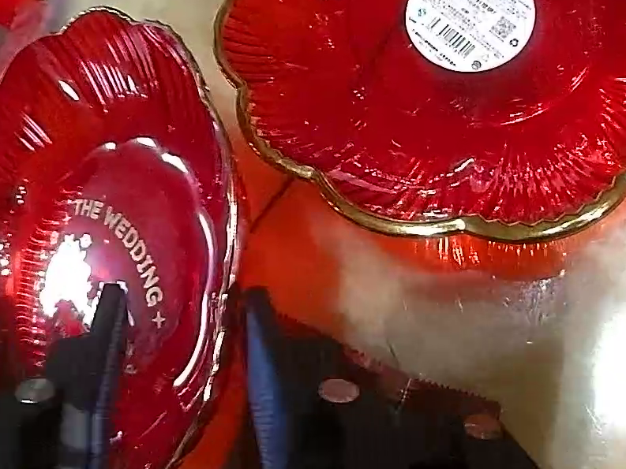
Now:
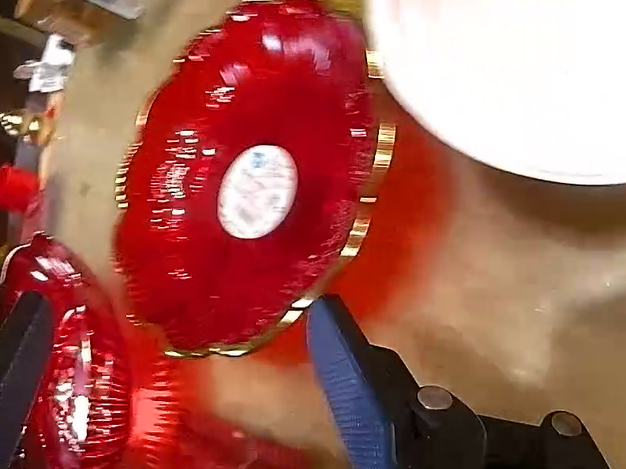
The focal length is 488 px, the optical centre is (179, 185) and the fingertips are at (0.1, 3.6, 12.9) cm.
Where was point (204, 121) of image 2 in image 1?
out of view
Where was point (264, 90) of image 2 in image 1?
out of view
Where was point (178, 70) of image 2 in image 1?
out of view
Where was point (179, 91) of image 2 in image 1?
out of view
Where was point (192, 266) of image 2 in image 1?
[359, 92]
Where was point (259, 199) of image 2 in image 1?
[480, 22]
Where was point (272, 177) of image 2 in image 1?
[503, 0]
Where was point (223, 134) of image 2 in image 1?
out of view
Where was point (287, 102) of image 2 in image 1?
out of view
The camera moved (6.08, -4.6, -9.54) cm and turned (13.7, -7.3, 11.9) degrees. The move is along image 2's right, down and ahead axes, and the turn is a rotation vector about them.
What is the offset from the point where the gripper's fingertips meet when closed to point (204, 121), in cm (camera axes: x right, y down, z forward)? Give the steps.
In image 1: out of view, so can't triangulate
Estimated depth: about 24.7 cm
Right of the camera = (x - centre x) * depth / focal length = (204 - 179) * 24.7 / 488 = 1.3 cm
Down from the camera = (y - centre y) * depth / focal length = (121 - 185) * 24.7 / 488 = -3.2 cm
From the fingertips = (right, down, depth) - fingertips = (1.3, -3.2, 24.7) - (0.1, 3.6, 12.9) = (1.2, -6.8, 11.8) cm
Between the fingers? no
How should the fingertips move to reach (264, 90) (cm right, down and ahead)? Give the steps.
In image 1: out of view, so can't triangulate
Estimated depth: about 22.4 cm
Right of the camera: about 4.0 cm
Down from the camera: about -4.5 cm
From the fingertips = (right, down, depth) - fingertips = (4.0, -4.5, 22.4) - (0.1, 3.6, 12.9) = (3.9, -8.1, 9.5) cm
Between the fingers? no
